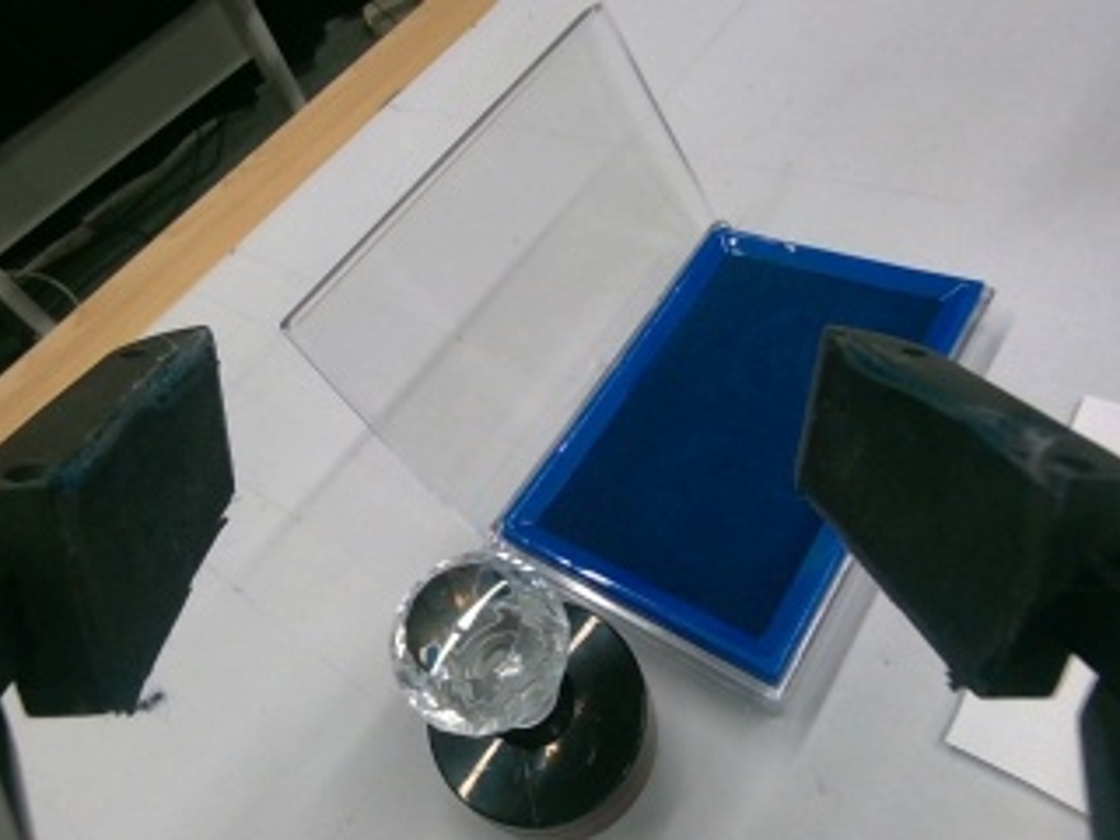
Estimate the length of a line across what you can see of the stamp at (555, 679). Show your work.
Actual size ≈ 5.2 cm
Edges: (429, 743), (626, 644)
Size in pixels = √((626 - 429)² + (743 - 644)²) = 220 px
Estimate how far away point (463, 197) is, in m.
0.207
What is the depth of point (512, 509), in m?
0.219
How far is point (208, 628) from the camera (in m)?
0.245
